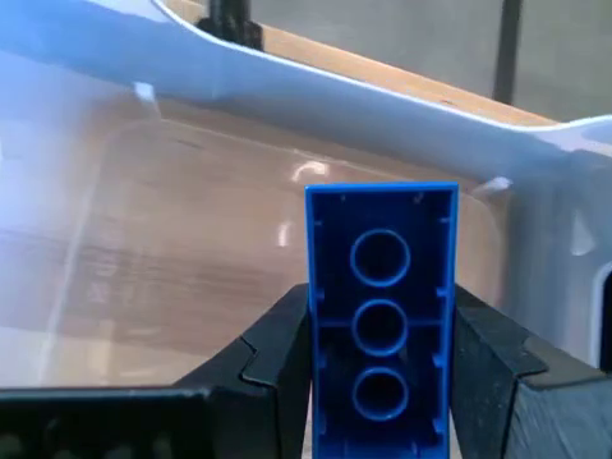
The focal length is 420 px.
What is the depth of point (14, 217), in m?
0.147
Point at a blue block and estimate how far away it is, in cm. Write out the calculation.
Pixel: (380, 224)
Opposite edges: (312, 322), (450, 320)
Size in the image = sqrt((450 - 312)^2 + (322 - 320)^2) = 138 px
Real size: about 2.9 cm
Distance = focal length * real size / size in the image = 420 * 2.9 / 138 = 8.8 cm
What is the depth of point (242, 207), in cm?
16.8
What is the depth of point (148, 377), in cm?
15.1
